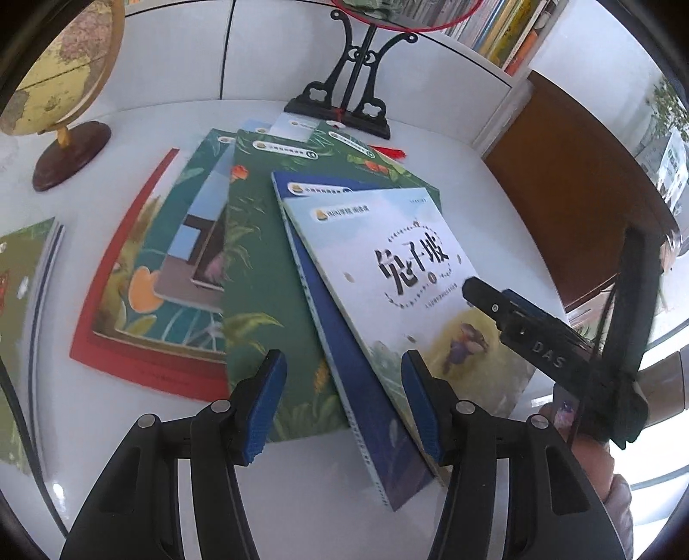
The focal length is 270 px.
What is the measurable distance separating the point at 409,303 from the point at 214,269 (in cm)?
12.4

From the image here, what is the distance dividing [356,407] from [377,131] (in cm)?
34.6

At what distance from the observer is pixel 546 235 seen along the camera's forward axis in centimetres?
33.4

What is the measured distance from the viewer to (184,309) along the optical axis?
139 millimetres

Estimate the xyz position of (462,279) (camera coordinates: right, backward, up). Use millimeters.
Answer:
(107, -216, 7)

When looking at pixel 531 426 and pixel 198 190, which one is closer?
pixel 531 426

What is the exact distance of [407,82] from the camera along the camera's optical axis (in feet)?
1.048

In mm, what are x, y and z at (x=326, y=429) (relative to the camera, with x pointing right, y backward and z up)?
(-8, -118, -71)

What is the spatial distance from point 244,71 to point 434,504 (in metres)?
0.528

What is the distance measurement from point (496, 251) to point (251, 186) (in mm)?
284

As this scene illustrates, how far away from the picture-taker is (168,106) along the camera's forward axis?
258 millimetres

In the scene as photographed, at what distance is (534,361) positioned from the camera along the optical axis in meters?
0.107

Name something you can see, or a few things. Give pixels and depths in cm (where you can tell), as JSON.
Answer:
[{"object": "white table", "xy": [456, 163], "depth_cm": 37.2}, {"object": "large red-bordered book", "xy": [88, 342]}, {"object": "dark blue book", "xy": [339, 344], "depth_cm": 13.6}, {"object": "top book", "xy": [405, 297], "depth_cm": 17.0}, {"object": "green leafy book", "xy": [262, 275], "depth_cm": 13.9}]

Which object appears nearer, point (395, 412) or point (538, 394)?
point (395, 412)

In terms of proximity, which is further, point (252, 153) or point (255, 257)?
point (252, 153)

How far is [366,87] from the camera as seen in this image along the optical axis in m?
0.279

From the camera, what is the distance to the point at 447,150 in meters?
0.389

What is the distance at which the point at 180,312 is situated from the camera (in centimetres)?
13.7
